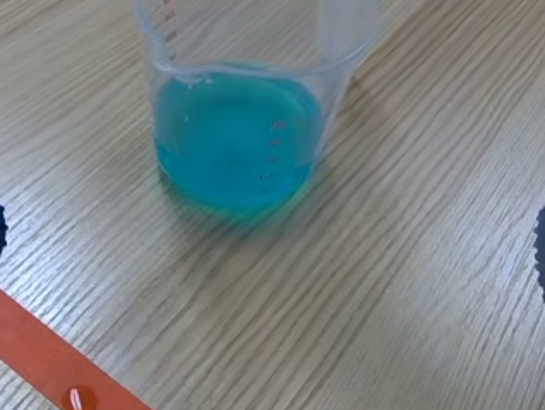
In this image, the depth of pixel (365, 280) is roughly 284 mm.
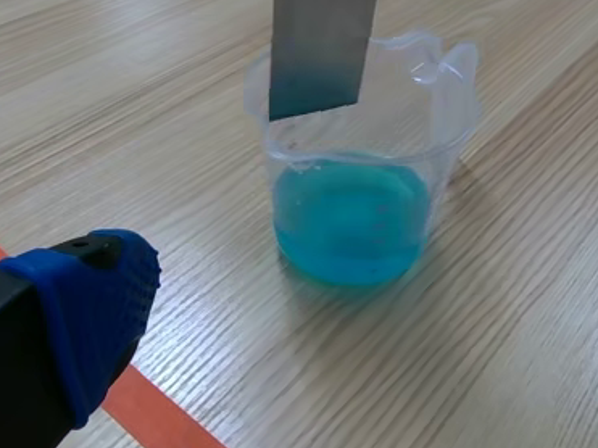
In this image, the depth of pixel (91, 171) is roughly 353 mm.
